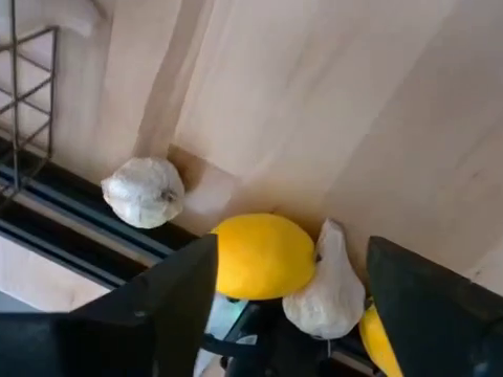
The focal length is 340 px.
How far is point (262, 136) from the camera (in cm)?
18.4
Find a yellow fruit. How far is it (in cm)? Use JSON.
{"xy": [263, 256], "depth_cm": 17.4}
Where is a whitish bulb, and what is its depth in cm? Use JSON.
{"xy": [330, 288], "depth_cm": 18.8}
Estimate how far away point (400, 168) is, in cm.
17.6
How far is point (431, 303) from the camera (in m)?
0.070
